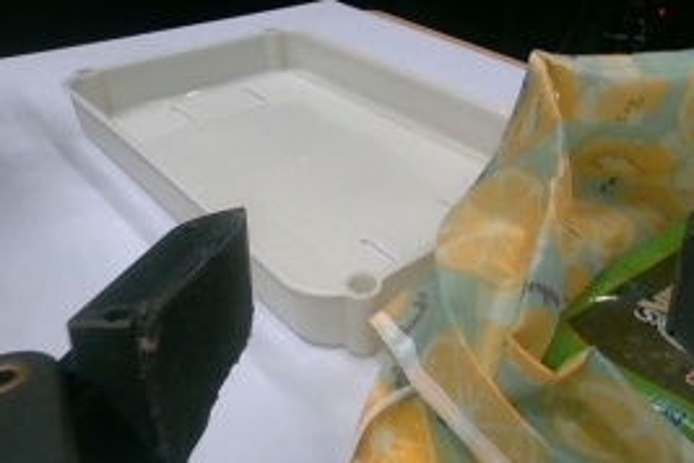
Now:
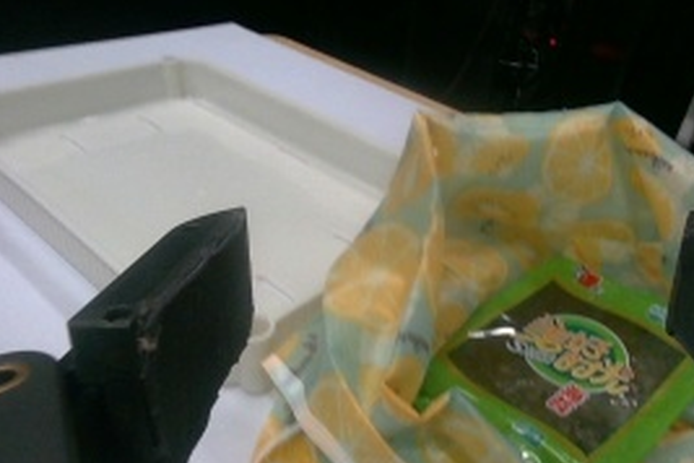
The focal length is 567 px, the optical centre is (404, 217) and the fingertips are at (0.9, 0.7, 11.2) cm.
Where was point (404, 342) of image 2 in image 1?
[532, 292]
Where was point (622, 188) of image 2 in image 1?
out of view
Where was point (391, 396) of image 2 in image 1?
[519, 351]
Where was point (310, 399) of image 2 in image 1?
[423, 357]
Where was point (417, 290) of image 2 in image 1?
[544, 236]
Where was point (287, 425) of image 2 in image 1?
[395, 388]
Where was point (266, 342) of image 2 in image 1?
[372, 299]
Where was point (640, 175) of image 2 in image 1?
out of view
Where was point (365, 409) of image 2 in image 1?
[485, 368]
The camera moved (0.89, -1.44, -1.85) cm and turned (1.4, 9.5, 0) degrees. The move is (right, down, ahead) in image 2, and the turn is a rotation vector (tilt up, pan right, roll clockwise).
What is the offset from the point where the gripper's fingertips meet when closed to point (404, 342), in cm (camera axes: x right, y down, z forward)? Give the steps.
In image 1: (532, 292)
Lens distortion: small
With the camera's turn undone = (532, 292) rotated by (-1.4, -9.5, 0) degrees = (436, 304)
Shift in y = 304 - 342 = -38 px
Pixels from centre = 304 - 217 = 87 px
Depth = (focal length * move down - pixels from centre * move ahead) / shift = (567 * (-1.44) - 87 * (-1.85)) / (-38) = (-816.48 - (-160.95)) / (-38) = -655.53 / (-38) = 17.3 cm
Right of the camera = (x - centre x) * depth / focal length = (404 - 404) * 17.3 / 567 = 0.0 cm
Down from the camera = (y - centre y) * depth / focal length = (342 - 217) * 17.3 / 567 = 3.8 cm
From the fingertips = (right, down, depth) - fingertips = (0.0, 3.8, 17.3) - (0.9, 0.7, 11.2) = (-0.9, 3.1, 6.1) cm
Between the fingers? no
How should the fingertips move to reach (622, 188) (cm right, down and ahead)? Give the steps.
In image 1: out of view, so can't triangulate
Estimated depth ~ 29.7 cm
Right of the camera = (x - centre x) * depth / focal length = (622 - 404) * 29.7 / 567 = 11.4 cm
Down from the camera = (y - centre y) * depth / focal length = (188 - 217) * 29.7 / 567 = -1.5 cm
From the fingertips = (right, down, depth) - fingertips = (11.4, -1.5, 29.7) - (0.9, 0.7, 11.2) = (10.5, -2.2, 18.5) cm
Between the fingers? no
